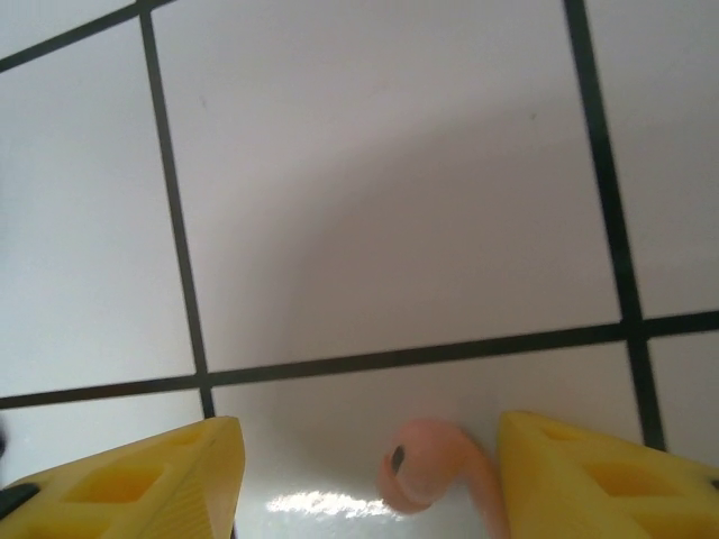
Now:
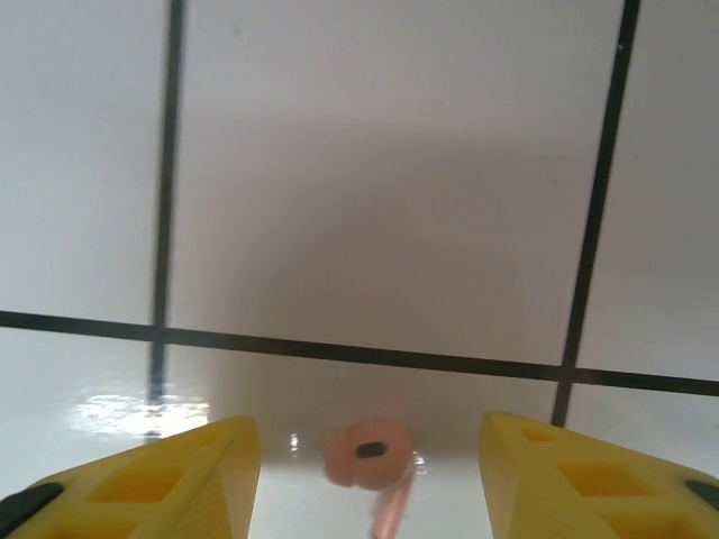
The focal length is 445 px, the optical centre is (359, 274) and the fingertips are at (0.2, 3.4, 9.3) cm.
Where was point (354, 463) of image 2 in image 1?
[398, 472]
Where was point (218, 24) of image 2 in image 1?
[189, 102]
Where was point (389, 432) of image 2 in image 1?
[415, 432]
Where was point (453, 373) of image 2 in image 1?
[503, 356]
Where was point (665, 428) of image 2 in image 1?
out of view
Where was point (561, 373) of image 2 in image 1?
[627, 330]
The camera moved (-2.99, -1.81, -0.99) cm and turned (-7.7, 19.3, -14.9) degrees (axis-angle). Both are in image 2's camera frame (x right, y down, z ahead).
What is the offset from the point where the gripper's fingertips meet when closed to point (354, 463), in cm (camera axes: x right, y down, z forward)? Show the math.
Match in image 1: (398, 472)
Lens distortion: small
Corrected for the turn = (398, 472) rotated by (7.7, -19.3, 14.9) degrees = (204, 395)
Parallax in x = 204 - 354 = -150 px
Pixels from centre = 204 - 359 = -155 px
Depth = (focal length * move right - pixels from centre * move ahead) / parallax = (445 * (-2.99) - (-155) * (-0.99)) / (-150) = (-1330.55 - 153.45) / (-150) = -1484 / (-150) = 9.9 cm
Right of the camera = (x - centre x) * depth / focal length = (354 - 359) * 9.9 / 445 = -0.1 cm
Down from the camera = (y - centre y) * depth / focal length = (463 - 274) * 9.9 / 445 = 4.2 cm
From the fingertips = (right, down, depth) - fingertips = (-0.1, 4.2, 9.9) - (0.2, 3.4, 9.3) = (-0.3, 0.8, 0.6) cm
Would the fingertips close on that exact spot? yes
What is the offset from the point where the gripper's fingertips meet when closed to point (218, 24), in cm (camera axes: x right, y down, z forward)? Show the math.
Match in image 1: (189, 102)
Lens distortion: small
Corrected for the turn = (189, 102) rotated by (7.7, -19.3, 14.9) degrees = (41, -90)
Parallax in x = 41 - 218 = -177 px
Pixels from centre = 41 - 359 = -318 px
Depth = (focal length * move right - pixels from centre * move ahead) / parallax = (445 * (-2.99) - (-318) * (-0.99)) / (-177) = (-1330.55 - 314.82) / (-177) = -1645.37 / (-177) = 9.3 cm
Right of the camera = (x - centre x) * depth / focal length = (218 - 359) * 9.3 / 445 = -2.9 cm
Down from the camera = (y - centre y) * depth / focal length = (24 - 274) * 9.3 / 445 = -5.2 cm
From the fingertips = (right, down, depth) - fingertips = (-2.9, -5.2, 9.3) - (0.2, 3.4, 9.3) = (-3.1, -8.6, 0.0) cm
Would the fingertips close on that exact spot? no
